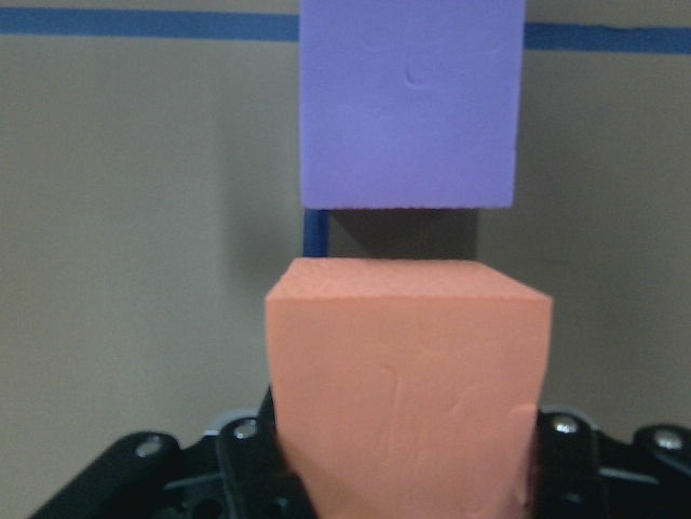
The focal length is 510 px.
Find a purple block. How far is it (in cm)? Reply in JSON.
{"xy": [410, 103], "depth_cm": 13.7}
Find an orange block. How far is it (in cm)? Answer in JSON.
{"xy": [405, 378], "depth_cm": 10.9}
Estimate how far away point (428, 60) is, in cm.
13.5
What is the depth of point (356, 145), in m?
0.139
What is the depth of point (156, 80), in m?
0.198
